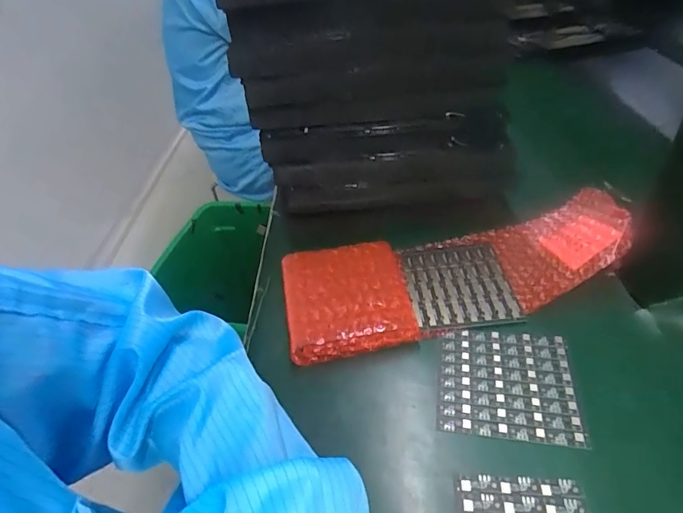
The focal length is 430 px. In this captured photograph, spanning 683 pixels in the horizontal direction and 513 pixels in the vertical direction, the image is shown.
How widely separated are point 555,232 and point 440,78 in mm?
195

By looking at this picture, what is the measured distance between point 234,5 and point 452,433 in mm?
376

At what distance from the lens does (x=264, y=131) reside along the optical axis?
41.5 cm

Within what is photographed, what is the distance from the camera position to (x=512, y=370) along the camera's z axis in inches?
13.62

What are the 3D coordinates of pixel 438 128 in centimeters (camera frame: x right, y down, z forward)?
(9.3, -12.3, 41.9)

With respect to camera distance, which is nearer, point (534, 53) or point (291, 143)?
point (291, 143)

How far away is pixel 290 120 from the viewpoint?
0.410m

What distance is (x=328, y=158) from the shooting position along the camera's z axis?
43.0 cm

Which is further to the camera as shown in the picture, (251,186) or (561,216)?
(251,186)

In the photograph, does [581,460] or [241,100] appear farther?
[241,100]

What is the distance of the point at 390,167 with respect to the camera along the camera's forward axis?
1.433ft

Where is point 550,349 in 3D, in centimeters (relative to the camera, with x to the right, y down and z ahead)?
(17.0, 7.5, 35.4)

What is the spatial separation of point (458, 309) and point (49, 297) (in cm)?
31.4

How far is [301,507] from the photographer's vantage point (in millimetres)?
223

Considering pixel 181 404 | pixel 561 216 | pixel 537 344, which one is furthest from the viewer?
pixel 561 216

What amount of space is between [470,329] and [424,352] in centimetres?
4.6

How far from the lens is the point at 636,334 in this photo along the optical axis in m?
0.357

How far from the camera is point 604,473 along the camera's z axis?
28.3 cm

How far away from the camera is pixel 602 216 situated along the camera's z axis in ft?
1.364

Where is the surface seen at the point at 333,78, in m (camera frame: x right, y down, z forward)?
(-0.007, -0.161, 0.396)

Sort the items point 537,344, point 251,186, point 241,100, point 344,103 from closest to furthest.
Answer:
point 537,344 < point 344,103 < point 241,100 < point 251,186

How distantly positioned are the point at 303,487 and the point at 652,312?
1.066ft

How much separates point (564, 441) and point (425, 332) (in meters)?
0.128
